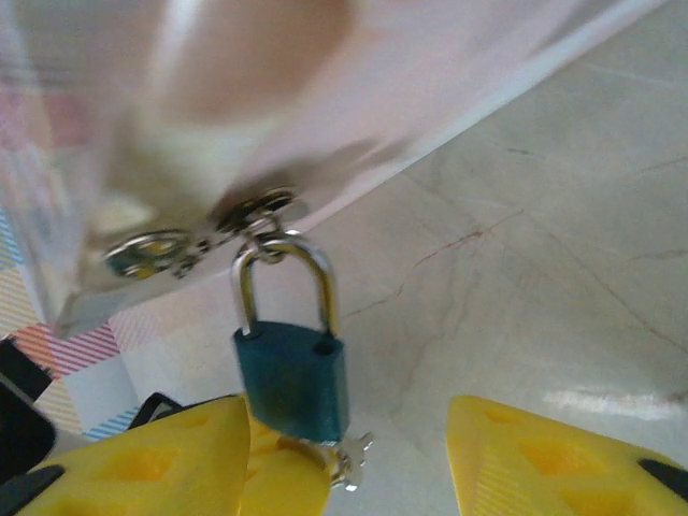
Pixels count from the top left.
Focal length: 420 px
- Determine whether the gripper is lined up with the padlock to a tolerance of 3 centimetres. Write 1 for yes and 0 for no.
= 1
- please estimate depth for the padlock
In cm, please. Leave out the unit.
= 9.0
